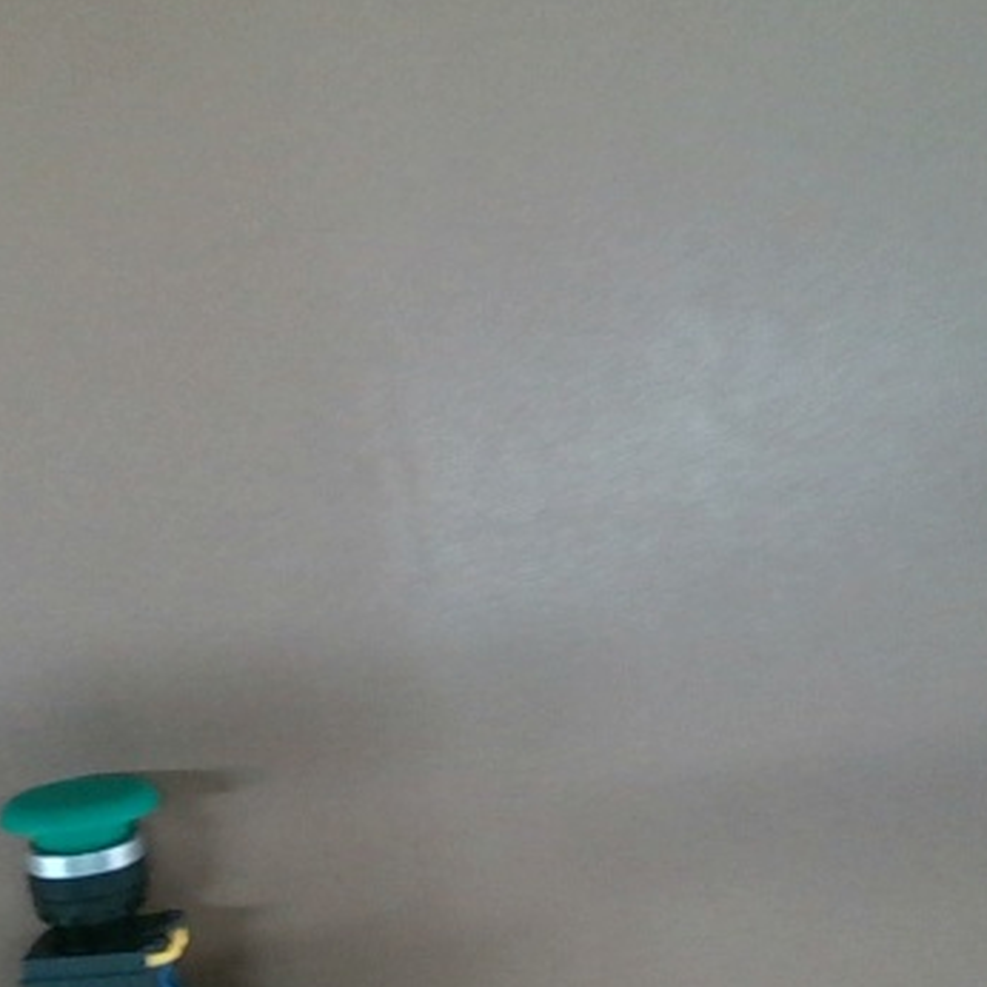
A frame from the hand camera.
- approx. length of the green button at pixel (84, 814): 36 millimetres
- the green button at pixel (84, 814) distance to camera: 260 millimetres
